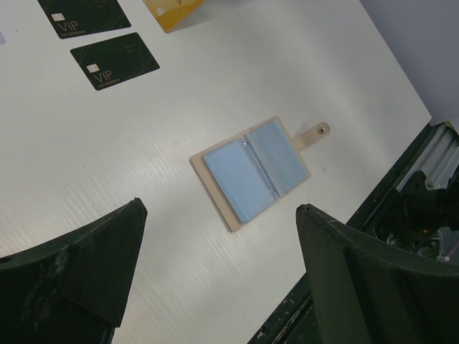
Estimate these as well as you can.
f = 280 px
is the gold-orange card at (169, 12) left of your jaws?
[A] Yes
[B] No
A
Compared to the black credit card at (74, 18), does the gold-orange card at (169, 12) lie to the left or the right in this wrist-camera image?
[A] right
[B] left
A
